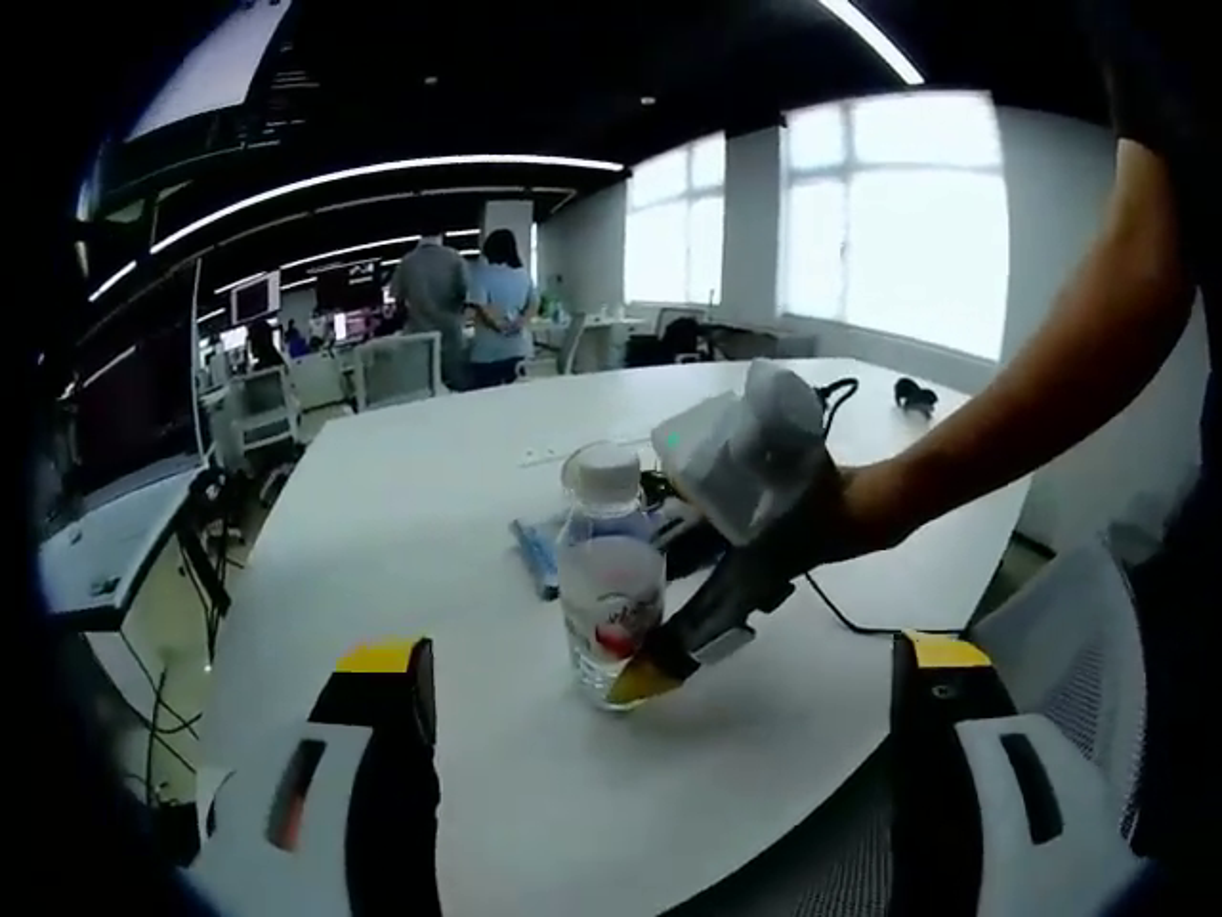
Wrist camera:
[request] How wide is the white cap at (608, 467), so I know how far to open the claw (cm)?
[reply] Approx. 2.9 centimeters.
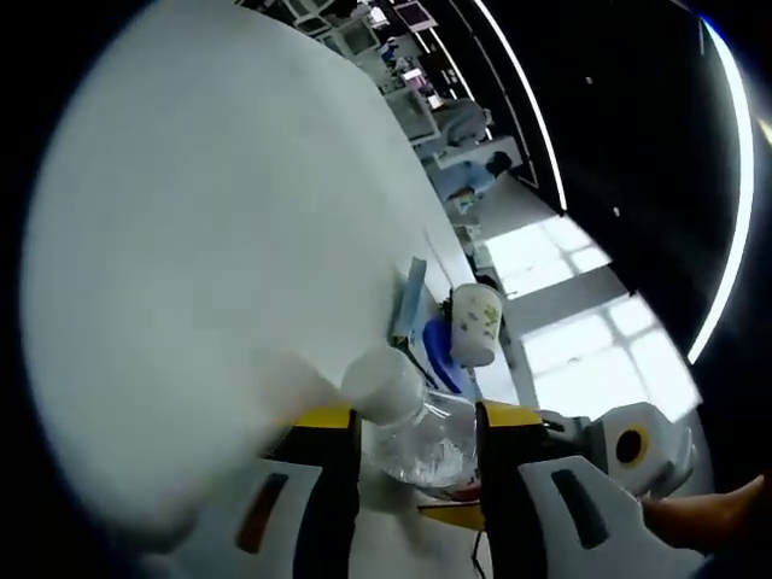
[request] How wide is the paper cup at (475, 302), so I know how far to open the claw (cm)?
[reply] Approx. 5.3 centimeters.
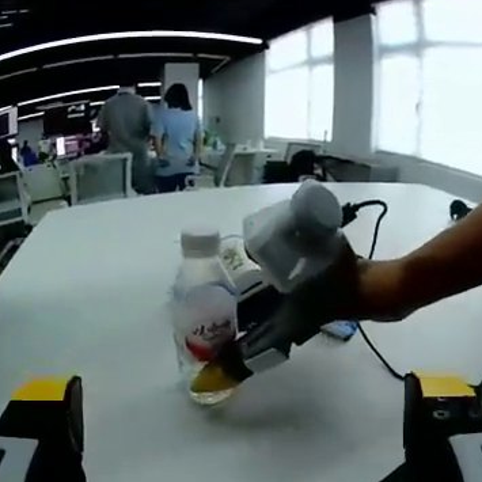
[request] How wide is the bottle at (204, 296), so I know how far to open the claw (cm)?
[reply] Approx. 5.2 centimeters.
